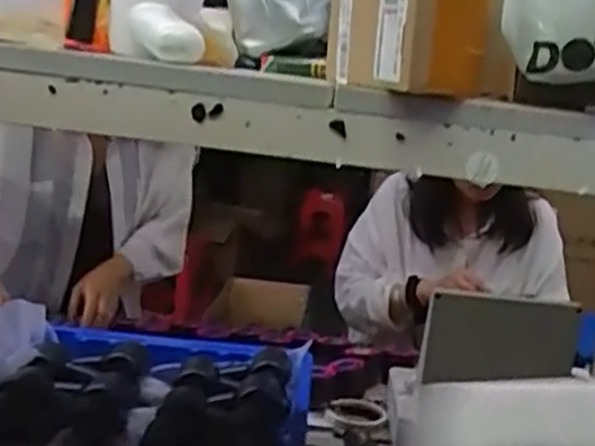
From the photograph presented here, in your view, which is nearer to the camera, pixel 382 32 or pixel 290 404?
pixel 382 32

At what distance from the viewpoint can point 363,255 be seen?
1635mm

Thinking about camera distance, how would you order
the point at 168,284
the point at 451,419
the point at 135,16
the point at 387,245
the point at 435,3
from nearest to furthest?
the point at 451,419 < the point at 435,3 < the point at 135,16 < the point at 387,245 < the point at 168,284

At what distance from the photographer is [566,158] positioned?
57.3 cm

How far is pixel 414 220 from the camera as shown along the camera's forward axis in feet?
5.011

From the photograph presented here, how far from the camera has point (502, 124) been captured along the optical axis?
576mm

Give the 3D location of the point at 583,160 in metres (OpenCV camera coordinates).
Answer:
(0.213, -0.047, 0.572)

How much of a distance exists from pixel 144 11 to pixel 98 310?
72.6cm

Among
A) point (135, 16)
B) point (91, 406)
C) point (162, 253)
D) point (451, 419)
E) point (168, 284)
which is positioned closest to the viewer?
point (451, 419)

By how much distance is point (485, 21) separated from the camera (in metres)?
0.572

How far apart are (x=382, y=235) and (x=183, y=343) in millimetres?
594

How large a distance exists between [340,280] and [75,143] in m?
0.613

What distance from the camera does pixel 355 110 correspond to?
581 mm

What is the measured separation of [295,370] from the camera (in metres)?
1.056

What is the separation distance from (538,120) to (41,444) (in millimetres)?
604

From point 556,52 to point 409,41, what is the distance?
105 millimetres

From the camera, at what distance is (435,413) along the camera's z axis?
18.5 cm

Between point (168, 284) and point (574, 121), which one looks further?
point (168, 284)

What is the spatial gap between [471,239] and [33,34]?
103.2 centimetres

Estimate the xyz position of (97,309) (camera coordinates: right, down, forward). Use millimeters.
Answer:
(-326, 142, 1288)

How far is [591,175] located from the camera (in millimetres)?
574

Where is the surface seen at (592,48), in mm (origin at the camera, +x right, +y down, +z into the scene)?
(207, -123, 541)

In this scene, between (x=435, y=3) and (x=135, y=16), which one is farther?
(x=135, y=16)
